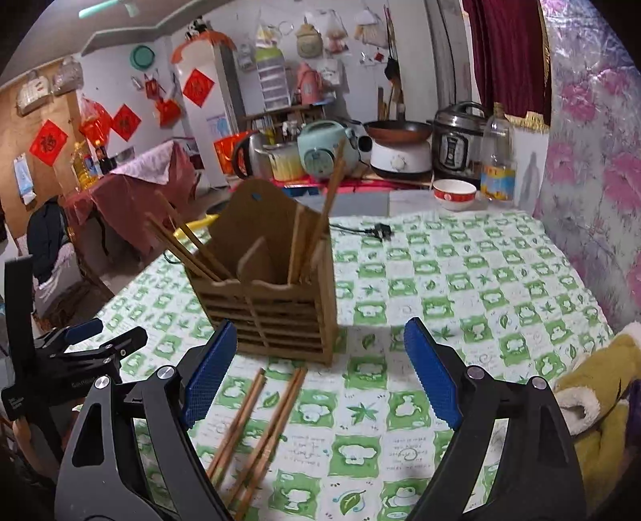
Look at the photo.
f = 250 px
The wooden holder at (x=277, y=305) closer than the spot at (x=307, y=112)? Answer yes or no. -> Yes.
distance from camera to the spot at (x=199, y=105) in cm? Use a full sentence. -> The depth at the spot at (x=199, y=105) is 193.8cm.
Tell me if the spot at (x=122, y=236) is beyond 200cm from the camera. Answer yes or no. -> No.
What distance is the spot at (x=462, y=426) from the camera at in cm? Use a full sentence. -> The spot at (x=462, y=426) appears at a camera distance of 4.9cm.
Give me the depth of the spot at (x=254, y=106). Answer in cm. Use a full sentence. -> The depth of the spot at (x=254, y=106) is 217.3cm.
